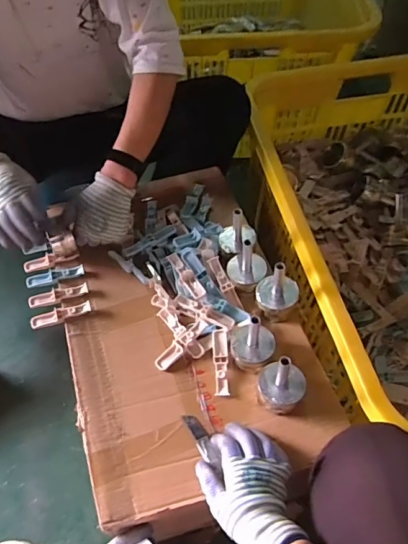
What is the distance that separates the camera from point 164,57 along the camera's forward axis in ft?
2.50

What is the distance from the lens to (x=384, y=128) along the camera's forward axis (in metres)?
1.19

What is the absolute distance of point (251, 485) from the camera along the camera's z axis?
50.8 cm

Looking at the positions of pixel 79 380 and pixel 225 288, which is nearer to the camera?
pixel 79 380

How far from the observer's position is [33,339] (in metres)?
1.00

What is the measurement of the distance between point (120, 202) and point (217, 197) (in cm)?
21.1

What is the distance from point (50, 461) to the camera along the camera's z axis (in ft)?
2.78

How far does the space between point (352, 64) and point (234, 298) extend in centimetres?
74.7

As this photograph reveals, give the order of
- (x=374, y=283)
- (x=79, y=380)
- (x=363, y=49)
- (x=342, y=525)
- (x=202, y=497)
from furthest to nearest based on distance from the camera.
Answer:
(x=363, y=49) → (x=374, y=283) → (x=79, y=380) → (x=202, y=497) → (x=342, y=525)

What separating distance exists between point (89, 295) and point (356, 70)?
33.87 inches

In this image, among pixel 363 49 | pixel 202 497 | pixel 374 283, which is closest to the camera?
pixel 202 497

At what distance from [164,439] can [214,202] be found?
18.42 inches

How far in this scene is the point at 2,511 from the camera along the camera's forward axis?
778mm

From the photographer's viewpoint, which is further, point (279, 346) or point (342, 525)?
point (279, 346)

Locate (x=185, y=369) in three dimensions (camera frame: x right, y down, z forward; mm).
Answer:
(-30, 148, 654)

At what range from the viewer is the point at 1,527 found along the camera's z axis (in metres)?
0.76

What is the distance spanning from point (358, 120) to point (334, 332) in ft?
2.49

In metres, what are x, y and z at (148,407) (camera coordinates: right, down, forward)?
(-0.081, 0.195, 0.612)

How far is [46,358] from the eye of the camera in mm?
975

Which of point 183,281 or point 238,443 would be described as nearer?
point 238,443

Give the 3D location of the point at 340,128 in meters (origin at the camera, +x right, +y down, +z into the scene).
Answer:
(0.325, -0.344, 1.179)

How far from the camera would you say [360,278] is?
3.116 ft

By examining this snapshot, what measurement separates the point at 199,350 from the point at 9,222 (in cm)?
34.7
